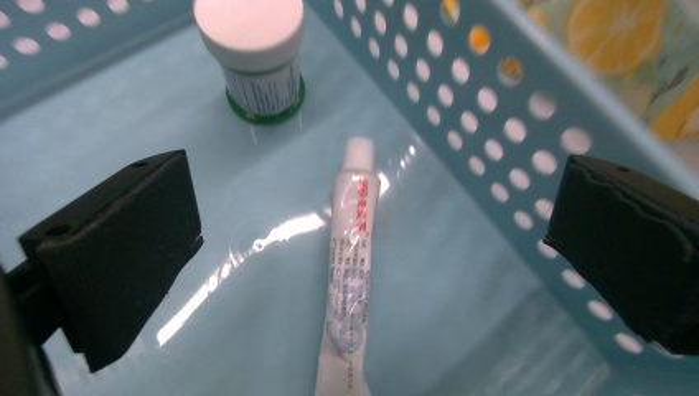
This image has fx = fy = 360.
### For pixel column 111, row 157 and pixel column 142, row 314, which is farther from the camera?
pixel column 111, row 157

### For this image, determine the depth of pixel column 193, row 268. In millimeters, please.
157 mm

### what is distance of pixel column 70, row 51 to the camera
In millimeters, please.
175 mm

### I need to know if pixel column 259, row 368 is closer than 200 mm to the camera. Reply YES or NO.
YES

